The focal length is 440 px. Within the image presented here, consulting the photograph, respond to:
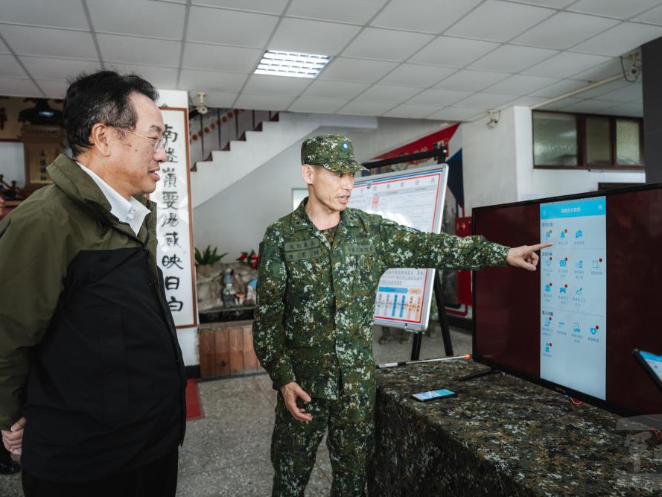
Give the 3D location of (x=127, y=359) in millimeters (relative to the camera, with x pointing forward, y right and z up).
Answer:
(1026, -460, -252)

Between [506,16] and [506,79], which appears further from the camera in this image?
[506,79]

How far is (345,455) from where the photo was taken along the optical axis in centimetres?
136

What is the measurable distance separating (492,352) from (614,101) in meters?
4.75

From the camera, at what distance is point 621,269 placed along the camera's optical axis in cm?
87

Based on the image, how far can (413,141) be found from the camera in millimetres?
6547

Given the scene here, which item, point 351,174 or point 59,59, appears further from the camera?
point 59,59

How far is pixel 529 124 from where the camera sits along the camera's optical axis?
193 inches

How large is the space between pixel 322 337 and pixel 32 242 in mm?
805

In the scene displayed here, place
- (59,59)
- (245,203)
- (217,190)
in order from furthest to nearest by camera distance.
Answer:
(245,203) → (217,190) → (59,59)

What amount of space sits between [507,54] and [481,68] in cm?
30

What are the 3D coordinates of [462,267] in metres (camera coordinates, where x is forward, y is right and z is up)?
(1.29, 0.38, -0.05)

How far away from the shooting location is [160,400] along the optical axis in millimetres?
1094

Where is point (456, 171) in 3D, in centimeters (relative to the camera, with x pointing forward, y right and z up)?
(576, 164, 101)

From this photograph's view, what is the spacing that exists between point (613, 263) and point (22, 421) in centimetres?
133

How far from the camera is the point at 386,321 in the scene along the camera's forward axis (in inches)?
81.3

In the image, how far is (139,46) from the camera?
3141 mm

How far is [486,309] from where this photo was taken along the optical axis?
1246 mm

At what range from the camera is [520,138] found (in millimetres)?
4845

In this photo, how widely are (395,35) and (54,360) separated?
2.92 metres

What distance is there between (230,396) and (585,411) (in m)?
3.01

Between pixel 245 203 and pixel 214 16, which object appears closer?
pixel 214 16

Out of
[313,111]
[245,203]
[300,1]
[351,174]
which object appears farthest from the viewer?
[245,203]
